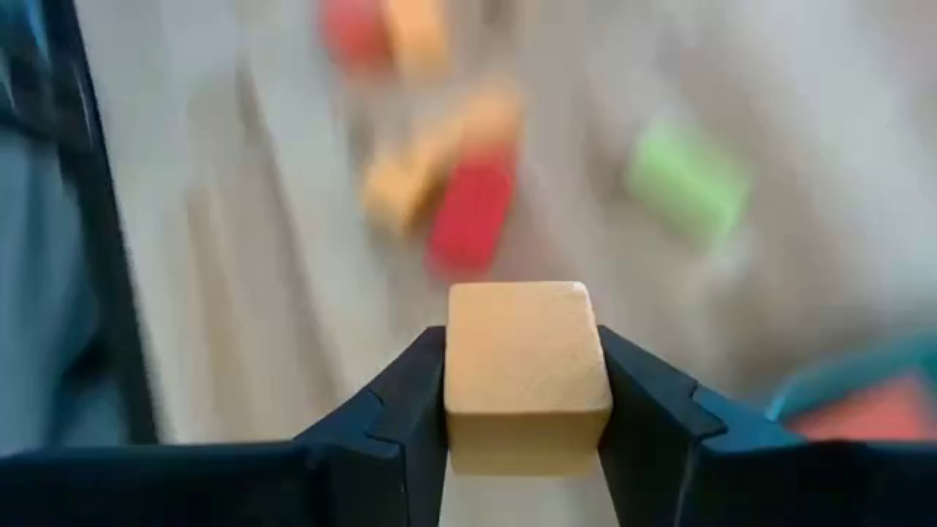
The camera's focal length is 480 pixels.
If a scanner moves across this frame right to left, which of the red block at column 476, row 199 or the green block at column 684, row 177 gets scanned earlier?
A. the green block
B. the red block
A
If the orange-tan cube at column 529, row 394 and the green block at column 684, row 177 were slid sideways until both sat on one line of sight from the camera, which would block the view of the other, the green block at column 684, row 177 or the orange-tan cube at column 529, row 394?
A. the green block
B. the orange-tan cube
B
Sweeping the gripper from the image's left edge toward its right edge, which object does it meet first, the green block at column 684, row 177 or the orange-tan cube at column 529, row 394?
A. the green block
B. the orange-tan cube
B
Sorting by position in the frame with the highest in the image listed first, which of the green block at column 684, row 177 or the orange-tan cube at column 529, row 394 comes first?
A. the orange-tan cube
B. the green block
B
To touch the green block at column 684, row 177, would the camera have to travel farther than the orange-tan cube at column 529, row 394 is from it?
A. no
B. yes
B
